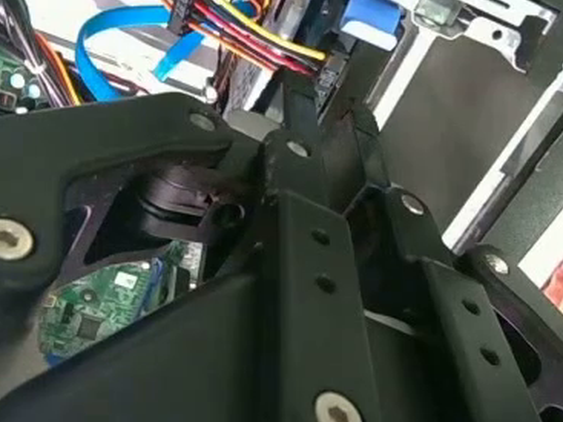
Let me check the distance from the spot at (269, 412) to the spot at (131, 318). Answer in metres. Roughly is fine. ~0.39 m
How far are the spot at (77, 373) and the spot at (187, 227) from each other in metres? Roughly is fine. ~0.05 m
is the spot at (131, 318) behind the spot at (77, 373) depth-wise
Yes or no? Yes
